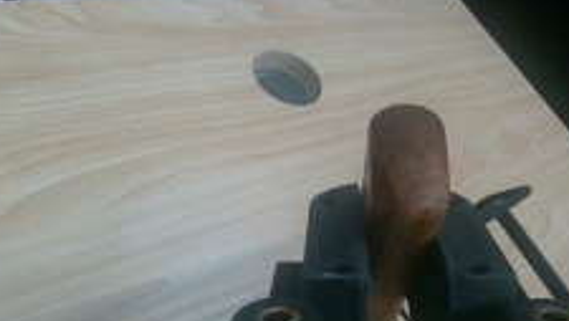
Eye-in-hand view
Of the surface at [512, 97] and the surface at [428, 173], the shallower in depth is the surface at [428, 173].
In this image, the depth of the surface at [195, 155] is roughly 12.3 in.
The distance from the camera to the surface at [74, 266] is 9.9 in.
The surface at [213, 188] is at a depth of 12.0 in.
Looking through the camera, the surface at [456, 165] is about 15.3 in away.
